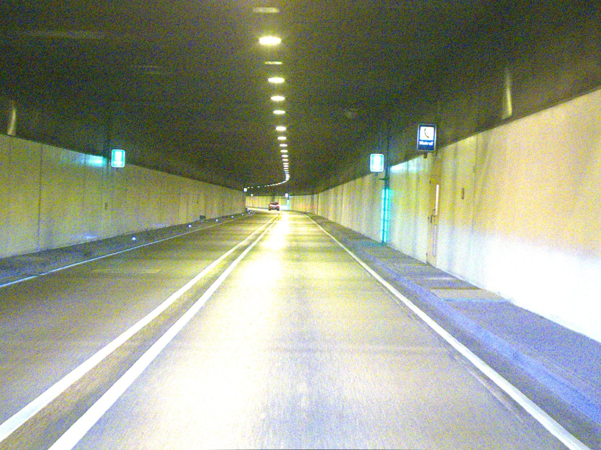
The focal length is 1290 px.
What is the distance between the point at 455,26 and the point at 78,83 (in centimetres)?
1429

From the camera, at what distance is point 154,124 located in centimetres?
5361

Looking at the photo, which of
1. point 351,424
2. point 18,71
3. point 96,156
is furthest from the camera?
point 96,156

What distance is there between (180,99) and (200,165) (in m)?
34.7

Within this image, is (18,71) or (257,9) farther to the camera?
(18,71)

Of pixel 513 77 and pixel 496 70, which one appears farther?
pixel 496 70

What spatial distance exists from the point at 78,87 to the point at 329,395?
2661 centimetres

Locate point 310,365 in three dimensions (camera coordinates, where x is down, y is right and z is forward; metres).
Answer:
(1.30, 0.09, 11.99)

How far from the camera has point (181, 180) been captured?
2617 inches

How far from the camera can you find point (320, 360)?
12.4 metres

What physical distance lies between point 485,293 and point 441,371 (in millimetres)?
8143

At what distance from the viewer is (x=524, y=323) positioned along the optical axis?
1530cm

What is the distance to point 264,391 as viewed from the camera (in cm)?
1040

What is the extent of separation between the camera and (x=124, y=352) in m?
13.0

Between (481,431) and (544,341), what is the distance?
4706mm

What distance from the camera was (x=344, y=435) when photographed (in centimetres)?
850

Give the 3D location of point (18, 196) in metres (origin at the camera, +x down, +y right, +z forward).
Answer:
(-0.64, -6.27, 28.69)

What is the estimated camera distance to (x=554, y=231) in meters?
16.3

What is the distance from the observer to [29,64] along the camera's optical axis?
2924 centimetres

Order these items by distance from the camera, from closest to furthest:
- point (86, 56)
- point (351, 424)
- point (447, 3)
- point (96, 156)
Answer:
point (351, 424) < point (447, 3) < point (86, 56) < point (96, 156)

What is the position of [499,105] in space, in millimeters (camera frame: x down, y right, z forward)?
(-1987, 3316, 21423)

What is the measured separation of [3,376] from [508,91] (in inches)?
458

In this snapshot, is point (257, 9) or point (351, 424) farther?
point (257, 9)
